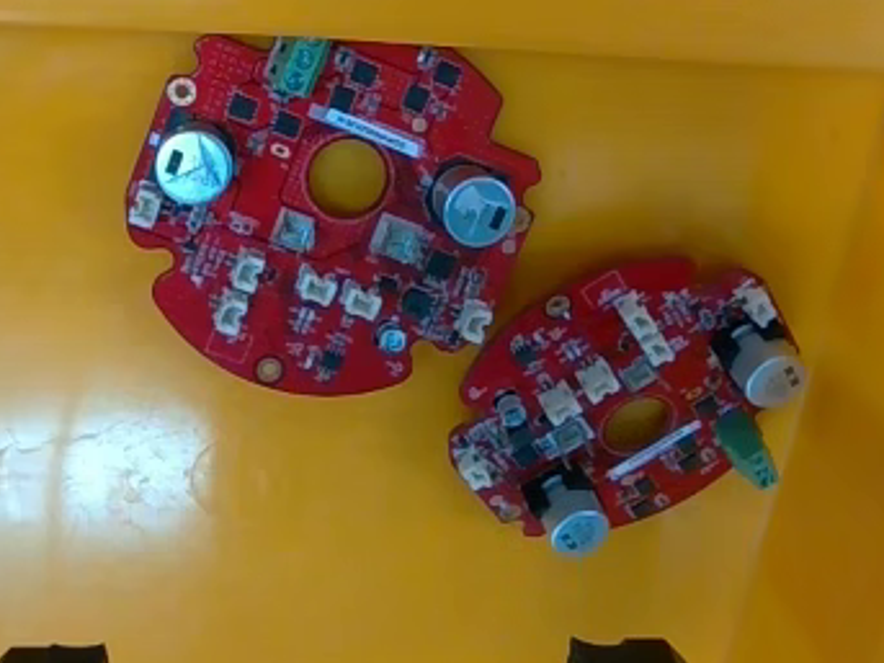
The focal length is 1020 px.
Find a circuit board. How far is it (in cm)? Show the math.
Position in the image: (222, 166)
Endpoints: (126, 205), (525, 229)
Apparent size = √((525 − 126)² + (229 − 205)²) = 400 px
Actual size ≈ 9.3 cm
Distance = focal length × actual size ÷ apparent size = 1020 × 9.3 ÷ 400 = 23.7 cm
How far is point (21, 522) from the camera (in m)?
0.270
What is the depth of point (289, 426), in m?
0.264
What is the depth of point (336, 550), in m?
0.282
